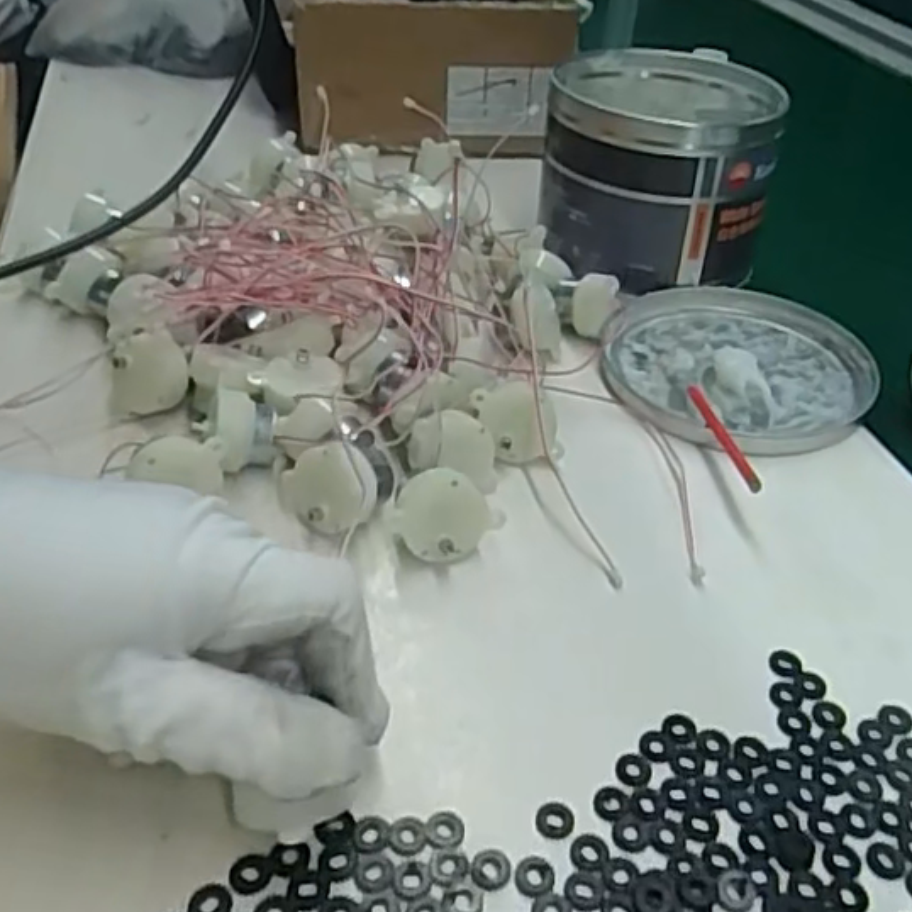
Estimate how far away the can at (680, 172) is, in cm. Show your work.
Opposite edges: (542, 167), (776, 167)
Physical size ≈ 13.3 cm
Apparent size = 776 - 542 = 234 px
Focal length ≈ 970 px
Depth = focal length · physical size / apparent size = 970 · 13.3 / 234 = 55.1 cm
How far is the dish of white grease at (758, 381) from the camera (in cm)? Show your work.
Opposite edges: (603, 334), (877, 397)
Physical size ≈ 13.8 cm
Apparent size = √((877 - 603)² + (397 - 334)²) = 281 px
Depth = focal length · physical size / apparent size = 970 · 13.8 / 281 = 47.6 cm
